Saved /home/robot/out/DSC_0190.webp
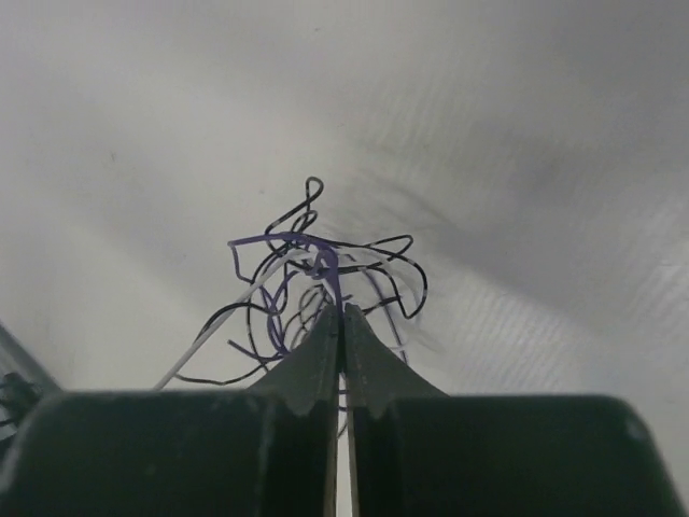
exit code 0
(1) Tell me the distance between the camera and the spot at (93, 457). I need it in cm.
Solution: 3
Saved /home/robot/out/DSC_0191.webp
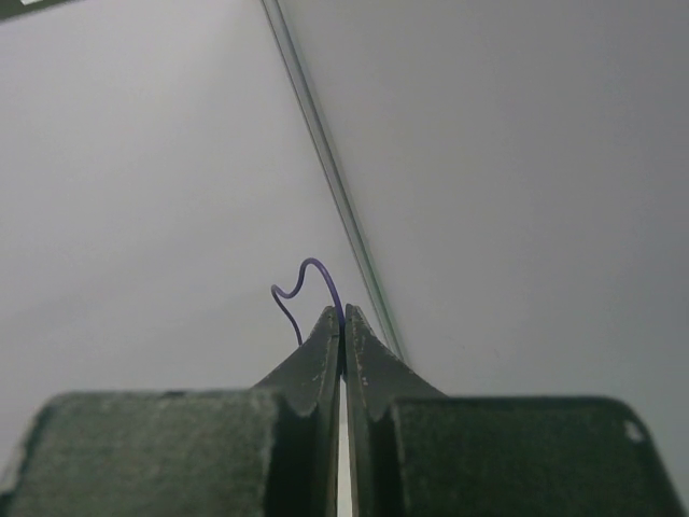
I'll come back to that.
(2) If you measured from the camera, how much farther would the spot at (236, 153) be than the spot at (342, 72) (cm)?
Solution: 15
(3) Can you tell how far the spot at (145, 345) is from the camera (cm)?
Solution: 77
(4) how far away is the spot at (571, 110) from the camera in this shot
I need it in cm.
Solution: 28
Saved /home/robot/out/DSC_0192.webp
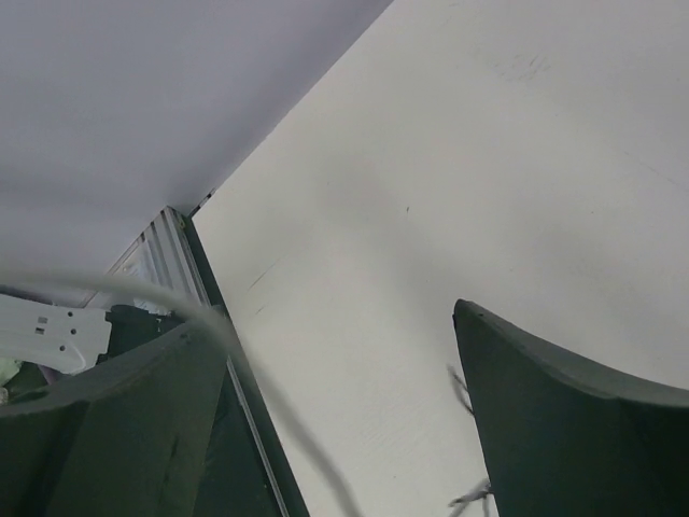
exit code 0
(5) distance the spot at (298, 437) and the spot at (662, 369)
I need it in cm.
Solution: 33
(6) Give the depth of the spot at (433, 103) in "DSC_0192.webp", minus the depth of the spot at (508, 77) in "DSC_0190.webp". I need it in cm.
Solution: 35
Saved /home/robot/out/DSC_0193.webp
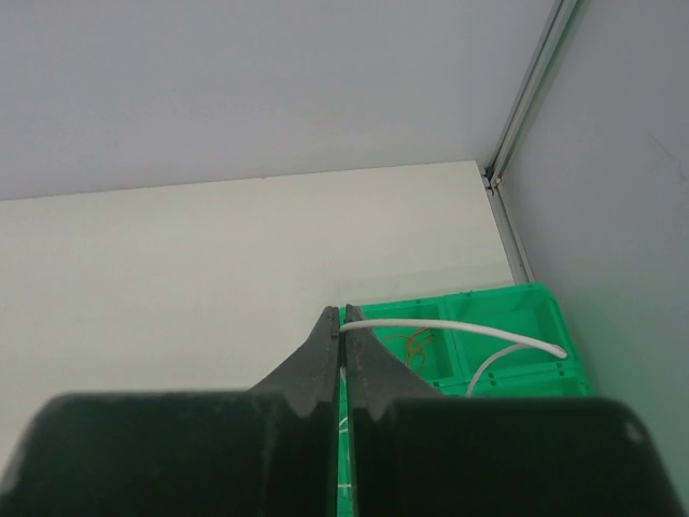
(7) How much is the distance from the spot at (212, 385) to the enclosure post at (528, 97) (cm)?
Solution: 65
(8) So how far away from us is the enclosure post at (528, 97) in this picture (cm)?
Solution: 65
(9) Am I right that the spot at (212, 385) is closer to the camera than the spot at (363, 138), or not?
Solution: yes
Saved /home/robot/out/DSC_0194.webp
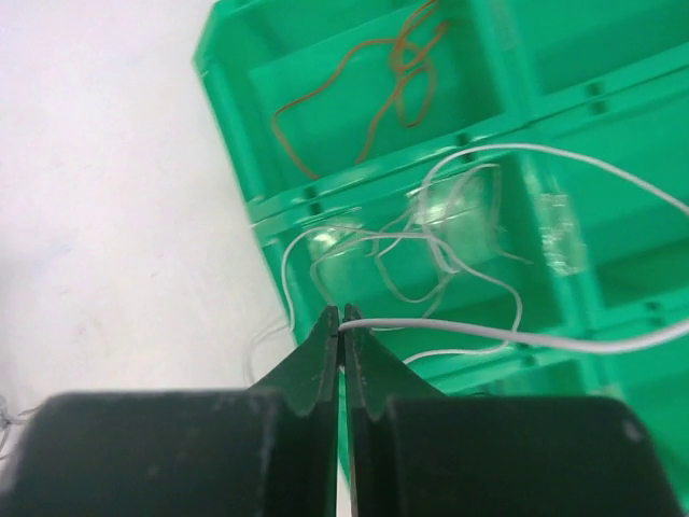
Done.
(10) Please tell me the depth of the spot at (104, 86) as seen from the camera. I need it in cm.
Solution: 32
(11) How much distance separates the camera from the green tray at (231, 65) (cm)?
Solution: 27
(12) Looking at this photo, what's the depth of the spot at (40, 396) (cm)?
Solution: 37
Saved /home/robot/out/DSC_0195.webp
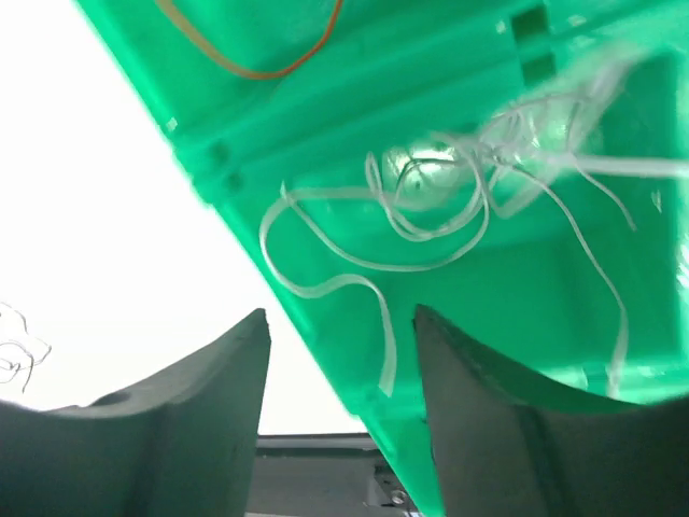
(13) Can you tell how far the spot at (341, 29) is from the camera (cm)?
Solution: 17
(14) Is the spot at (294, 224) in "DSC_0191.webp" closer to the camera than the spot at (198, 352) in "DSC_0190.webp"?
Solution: no
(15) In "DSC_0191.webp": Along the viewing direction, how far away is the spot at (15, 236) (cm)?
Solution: 66
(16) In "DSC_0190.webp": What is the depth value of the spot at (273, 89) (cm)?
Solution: 21
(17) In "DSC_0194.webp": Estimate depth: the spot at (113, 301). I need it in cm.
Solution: 35
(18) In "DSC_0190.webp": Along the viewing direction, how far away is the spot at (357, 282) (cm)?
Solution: 21
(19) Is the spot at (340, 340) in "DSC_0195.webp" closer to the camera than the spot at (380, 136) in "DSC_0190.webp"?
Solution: no
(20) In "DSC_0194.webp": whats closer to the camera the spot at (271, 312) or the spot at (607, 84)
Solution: spot at (607, 84)
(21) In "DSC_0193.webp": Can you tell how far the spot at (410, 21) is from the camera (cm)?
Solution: 55
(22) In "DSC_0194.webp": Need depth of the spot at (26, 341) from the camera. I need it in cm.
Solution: 36
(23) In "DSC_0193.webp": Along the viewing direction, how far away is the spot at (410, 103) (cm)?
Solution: 67
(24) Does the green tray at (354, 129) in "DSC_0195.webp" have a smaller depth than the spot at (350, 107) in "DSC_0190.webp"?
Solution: yes
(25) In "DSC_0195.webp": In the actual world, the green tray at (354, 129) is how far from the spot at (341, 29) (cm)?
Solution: 8
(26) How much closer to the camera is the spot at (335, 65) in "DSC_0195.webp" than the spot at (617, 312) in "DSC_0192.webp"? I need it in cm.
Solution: 21
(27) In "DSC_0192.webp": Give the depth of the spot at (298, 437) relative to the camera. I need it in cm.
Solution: 45
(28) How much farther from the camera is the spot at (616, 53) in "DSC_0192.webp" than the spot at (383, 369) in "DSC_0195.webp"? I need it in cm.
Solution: 21
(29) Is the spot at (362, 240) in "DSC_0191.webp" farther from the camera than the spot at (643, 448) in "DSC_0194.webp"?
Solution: yes
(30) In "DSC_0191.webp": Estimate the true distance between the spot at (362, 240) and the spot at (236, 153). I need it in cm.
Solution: 29
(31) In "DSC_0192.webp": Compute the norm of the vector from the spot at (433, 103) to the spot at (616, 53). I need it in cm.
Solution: 18
